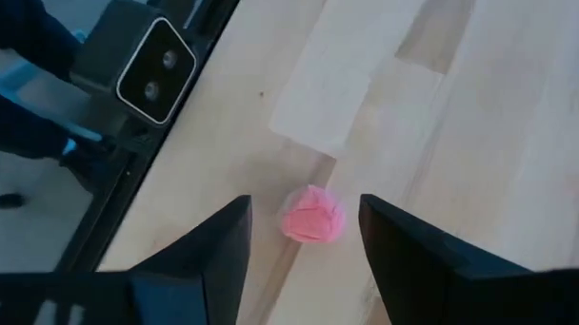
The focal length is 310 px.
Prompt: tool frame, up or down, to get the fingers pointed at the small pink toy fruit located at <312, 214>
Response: down

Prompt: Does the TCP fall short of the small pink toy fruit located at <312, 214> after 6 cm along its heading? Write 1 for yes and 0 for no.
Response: 0

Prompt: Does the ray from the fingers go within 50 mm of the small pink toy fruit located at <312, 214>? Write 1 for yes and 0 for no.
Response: 1

